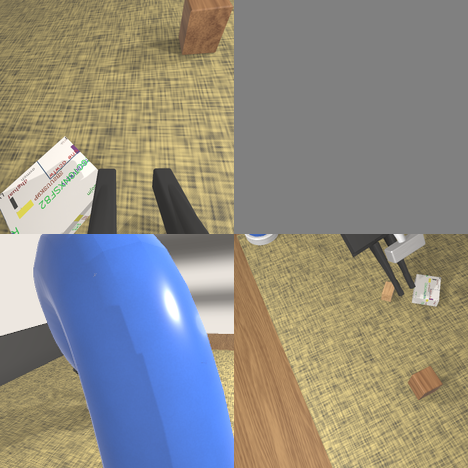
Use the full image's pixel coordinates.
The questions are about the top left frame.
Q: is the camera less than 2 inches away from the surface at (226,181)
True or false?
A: False
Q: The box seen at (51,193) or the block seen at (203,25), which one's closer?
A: box
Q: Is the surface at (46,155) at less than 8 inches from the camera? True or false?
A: True
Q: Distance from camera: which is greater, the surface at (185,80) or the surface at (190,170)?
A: surface at (185,80)
